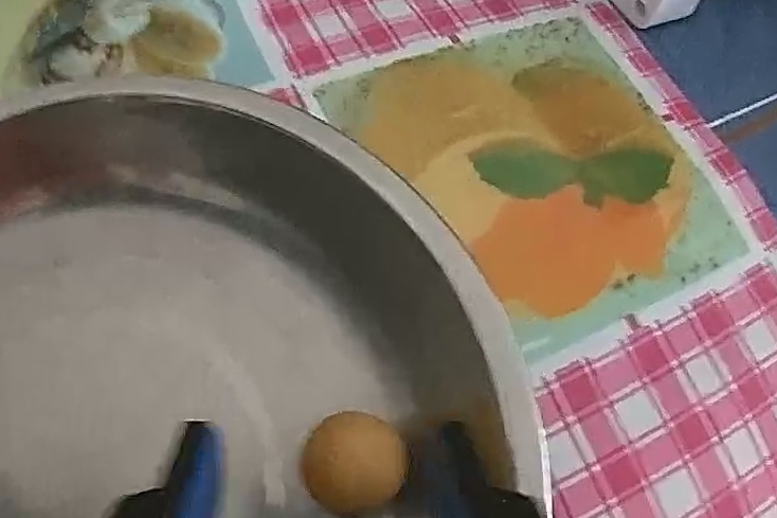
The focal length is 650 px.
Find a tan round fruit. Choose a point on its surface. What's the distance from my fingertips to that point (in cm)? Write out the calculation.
Where the fingertips would meet: at (324, 452), depth ≈ 12.9 cm
Tan round fruit: at (354, 462), depth ≈ 14.6 cm
Forward = object depth - fingertip depth = 14.6 - 12.9 = 1.7 cm
Right of the fingertips ≈ 0.7 cm
Down from the fingertips ≈ 0.7 cm
Total distance = sqrt(forward^2 + right^2 + down^2) = sqrt(1.7^2 + 0.7^2 + 0.7^2) = 2.0 cm
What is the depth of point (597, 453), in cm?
16.1
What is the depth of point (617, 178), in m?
0.196
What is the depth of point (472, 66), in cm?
21.8
